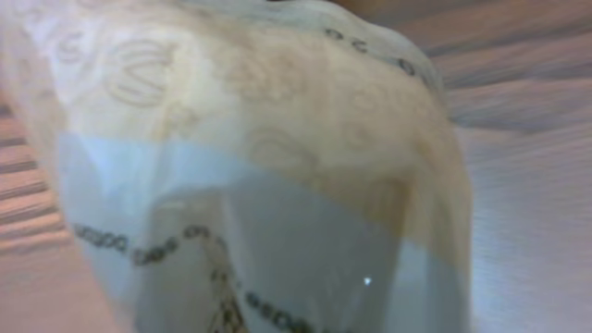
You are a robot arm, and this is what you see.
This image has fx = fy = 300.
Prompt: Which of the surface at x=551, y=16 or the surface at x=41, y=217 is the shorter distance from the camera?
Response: The surface at x=551, y=16.

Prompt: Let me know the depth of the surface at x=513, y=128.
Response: 104 mm.

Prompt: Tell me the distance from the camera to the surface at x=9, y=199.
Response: 111 mm.

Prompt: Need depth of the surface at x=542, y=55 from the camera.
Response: 92 mm.

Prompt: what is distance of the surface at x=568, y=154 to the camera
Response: 110 mm.

